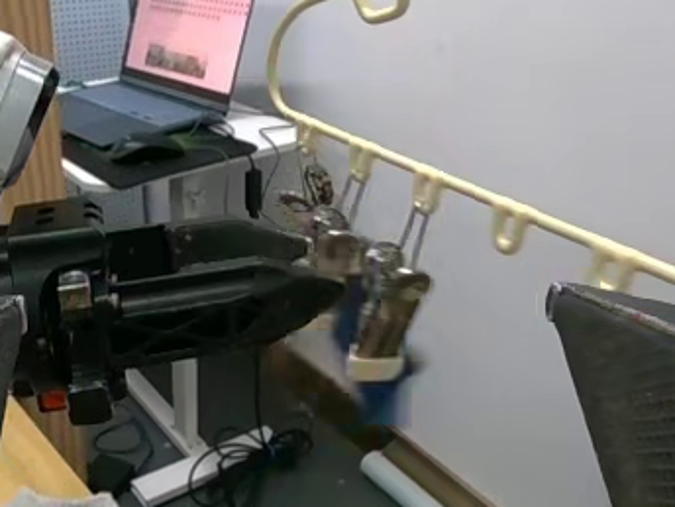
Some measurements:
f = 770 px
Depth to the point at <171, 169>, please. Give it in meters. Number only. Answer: 1.158
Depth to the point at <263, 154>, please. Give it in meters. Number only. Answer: 1.238
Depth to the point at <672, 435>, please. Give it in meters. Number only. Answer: 0.085
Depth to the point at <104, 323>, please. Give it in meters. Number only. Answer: 0.217
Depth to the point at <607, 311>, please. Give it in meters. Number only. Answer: 0.101
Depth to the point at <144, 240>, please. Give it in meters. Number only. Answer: 0.252
